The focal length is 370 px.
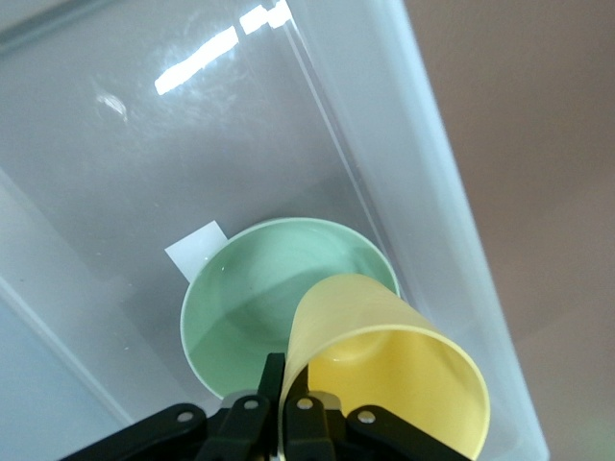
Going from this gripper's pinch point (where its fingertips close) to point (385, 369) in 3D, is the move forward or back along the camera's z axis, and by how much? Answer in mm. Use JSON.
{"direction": "forward", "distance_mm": 34}

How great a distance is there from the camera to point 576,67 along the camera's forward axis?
0.792 feet

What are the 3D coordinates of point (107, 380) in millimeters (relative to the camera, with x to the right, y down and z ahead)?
(-136, 98, 247)

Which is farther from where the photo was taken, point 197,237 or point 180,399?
point 180,399

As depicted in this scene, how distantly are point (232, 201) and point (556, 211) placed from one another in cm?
23.5

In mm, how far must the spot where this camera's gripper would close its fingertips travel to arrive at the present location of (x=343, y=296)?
43

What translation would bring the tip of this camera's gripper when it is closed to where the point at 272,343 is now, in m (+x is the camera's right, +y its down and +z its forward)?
(-0.014, 0.008, 0.076)

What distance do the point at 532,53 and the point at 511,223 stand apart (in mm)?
113

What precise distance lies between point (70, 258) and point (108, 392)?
9.8cm

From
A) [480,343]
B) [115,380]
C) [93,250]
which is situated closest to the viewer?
[93,250]

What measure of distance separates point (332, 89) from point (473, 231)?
14.2cm

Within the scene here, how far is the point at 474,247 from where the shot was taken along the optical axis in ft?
0.888

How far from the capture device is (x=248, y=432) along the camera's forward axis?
0.333 ft

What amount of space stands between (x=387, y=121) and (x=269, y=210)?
9.1 cm

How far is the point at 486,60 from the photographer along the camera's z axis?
22.9 centimetres

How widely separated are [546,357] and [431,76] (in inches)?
10.21

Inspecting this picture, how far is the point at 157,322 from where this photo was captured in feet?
0.791

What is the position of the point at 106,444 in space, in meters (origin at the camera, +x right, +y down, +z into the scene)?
(-0.054, 0.055, 0.097)

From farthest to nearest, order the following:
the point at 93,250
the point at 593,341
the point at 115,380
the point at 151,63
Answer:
the point at 593,341, the point at 115,380, the point at 93,250, the point at 151,63

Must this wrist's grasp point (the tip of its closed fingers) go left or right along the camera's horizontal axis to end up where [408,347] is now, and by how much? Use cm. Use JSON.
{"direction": "right", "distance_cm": 6.2}

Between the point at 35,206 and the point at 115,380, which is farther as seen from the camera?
the point at 115,380

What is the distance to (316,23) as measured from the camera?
0.203m

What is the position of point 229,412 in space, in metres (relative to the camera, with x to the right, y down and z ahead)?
(-0.025, 0.055, 0.114)

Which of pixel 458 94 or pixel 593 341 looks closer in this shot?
pixel 458 94

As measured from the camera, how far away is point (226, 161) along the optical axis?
21.7cm

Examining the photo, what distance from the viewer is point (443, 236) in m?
0.263

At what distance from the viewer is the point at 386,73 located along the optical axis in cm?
22.0
